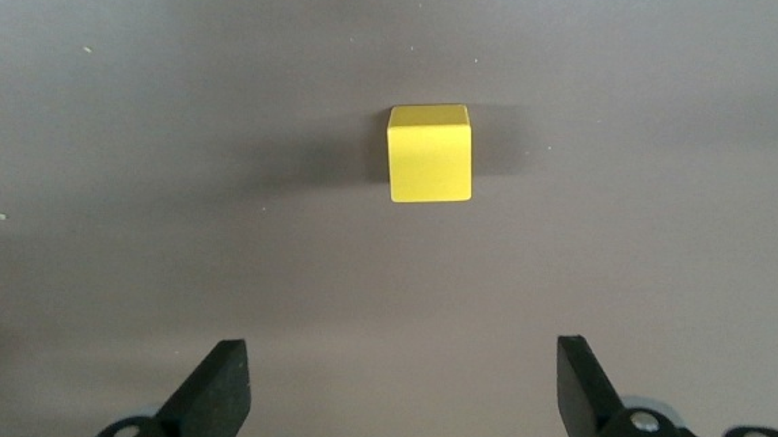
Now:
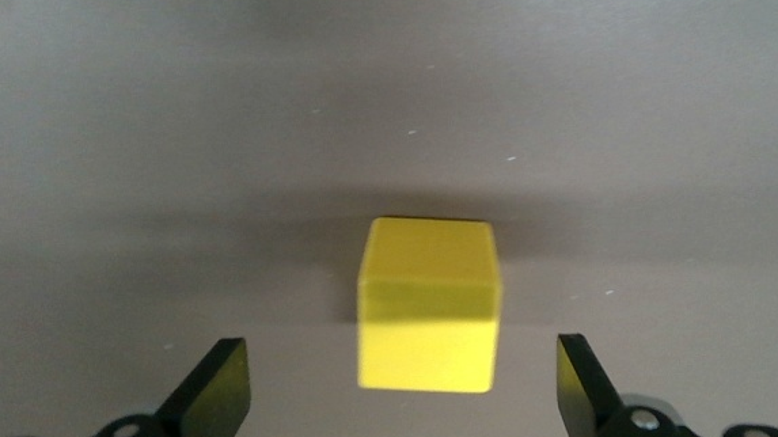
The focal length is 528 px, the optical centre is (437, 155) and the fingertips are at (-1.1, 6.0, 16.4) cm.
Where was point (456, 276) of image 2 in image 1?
[443, 124]
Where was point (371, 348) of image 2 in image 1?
[397, 173]
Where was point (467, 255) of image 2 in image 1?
[451, 114]
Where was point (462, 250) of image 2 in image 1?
[448, 112]
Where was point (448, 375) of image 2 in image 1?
[445, 189]
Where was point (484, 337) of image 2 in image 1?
[464, 159]
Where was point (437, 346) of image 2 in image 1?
[437, 169]
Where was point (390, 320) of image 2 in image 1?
[407, 154]
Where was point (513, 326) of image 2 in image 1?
[483, 176]
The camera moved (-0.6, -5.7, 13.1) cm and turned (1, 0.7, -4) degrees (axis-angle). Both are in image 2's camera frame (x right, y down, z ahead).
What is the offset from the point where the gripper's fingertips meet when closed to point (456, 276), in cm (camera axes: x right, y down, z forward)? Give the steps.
Match in image 1: (443, 124)
Lens distortion: small
Without the rotation = (443, 124) rotated by (-1, -0.7, 4) degrees = (438, 134)
Disparity in y = 134 - 276 = -142 px
Pixels from centre = 134 - 155 = -21 px
Depth = (focal length × move down - pixels from centre × move ahead) / disparity = (528 × (-5.7) - (-21) × 13.1) / (-142) = (-3009.6 - (-275.1)) / (-142) = -2734.5 / (-142) = 19.3 cm
Right of the camera = (x - centre x) × depth / focal length = (456 - 437) × 19.3 / 528 = 0.7 cm
Down from the camera = (y - centre y) × depth / focal length = (276 - 155) × 19.3 / 528 = 4.4 cm
Offset = (right, down, depth) - fingertips = (0.7, 4.4, 19.3) - (-1.1, 6.0, 16.4) = (1.8, -1.6, 2.9) cm
Is that point where the fingertips would close? no
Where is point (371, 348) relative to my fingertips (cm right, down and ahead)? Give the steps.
Match in image 1: (397, 173)
Lens distortion: small
Without the rotation = (397, 173) rotated by (-1, -0.7, 4) degrees = (389, 179)
Disparity in y = 179 - 348 = -169 px
Pixels from centre = 179 - 155 = 24 px
Depth = (focal length × move down - pixels from centre × move ahead) / disparity = (528 × (-5.7) - 24 × 13.1) / (-169) = (-3009.6 - 314.4) / (-169) = -3324 / (-169) = 19.7 cm
Right of the camera = (x - centre x) × depth / focal length = (371 - 437) × 19.7 / 528 = -2.5 cm
Down from the camera = (y - centre y) × depth / focal length = (348 - 155) × 19.7 / 528 = 7.2 cm
Offset = (right, down, depth) - fingertips = (-2.5, 7.2, 19.7) - (-1.1, 6.0, 16.4) = (-1.4, 1.2, 3.3) cm
Is that point where the fingertips would close? no
